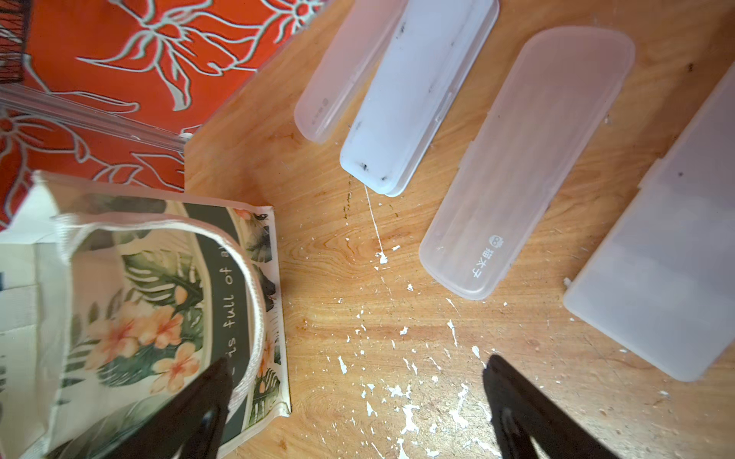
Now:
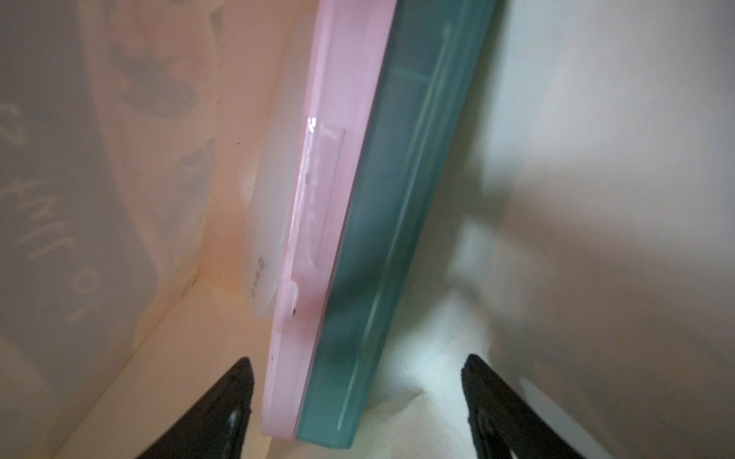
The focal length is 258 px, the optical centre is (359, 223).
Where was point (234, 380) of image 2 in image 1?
on the gripper
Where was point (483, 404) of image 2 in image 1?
on the gripper
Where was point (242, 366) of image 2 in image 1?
on the gripper
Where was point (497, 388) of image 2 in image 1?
on the gripper
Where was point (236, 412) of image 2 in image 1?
on the gripper
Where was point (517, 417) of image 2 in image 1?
on the gripper
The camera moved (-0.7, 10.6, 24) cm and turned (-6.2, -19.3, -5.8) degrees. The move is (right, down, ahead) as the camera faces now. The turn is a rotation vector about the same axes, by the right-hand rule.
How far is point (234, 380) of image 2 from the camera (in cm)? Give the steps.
Same point in image 1: it moves with the camera, so can't triangulate
Depth: about 8.3 cm
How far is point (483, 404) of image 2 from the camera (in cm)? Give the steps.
Same point in image 1: it moves with the camera, so can't triangulate
Depth: about 8.4 cm
